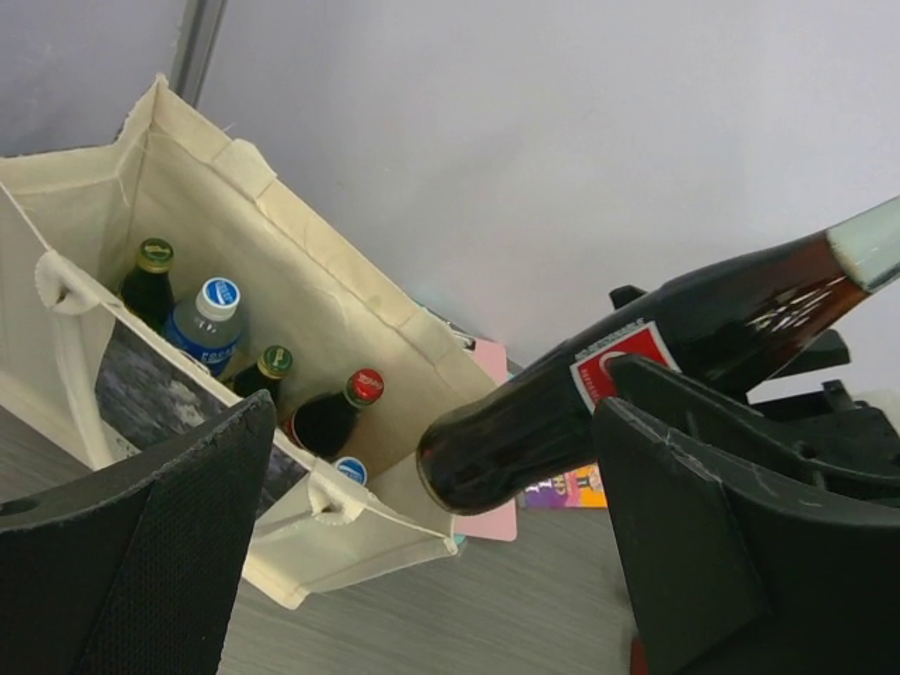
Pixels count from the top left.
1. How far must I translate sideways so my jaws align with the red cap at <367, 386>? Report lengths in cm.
Left by 6 cm
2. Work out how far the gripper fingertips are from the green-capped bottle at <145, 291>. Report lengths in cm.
42 cm
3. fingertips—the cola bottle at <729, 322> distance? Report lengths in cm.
14 cm
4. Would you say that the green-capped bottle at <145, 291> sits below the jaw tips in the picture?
No
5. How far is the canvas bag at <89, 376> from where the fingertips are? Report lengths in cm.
33 cm
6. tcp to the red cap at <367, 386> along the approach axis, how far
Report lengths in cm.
17 cm
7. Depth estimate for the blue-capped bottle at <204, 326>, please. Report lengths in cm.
46 cm
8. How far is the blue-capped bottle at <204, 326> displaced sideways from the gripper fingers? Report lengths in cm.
Left by 20 cm
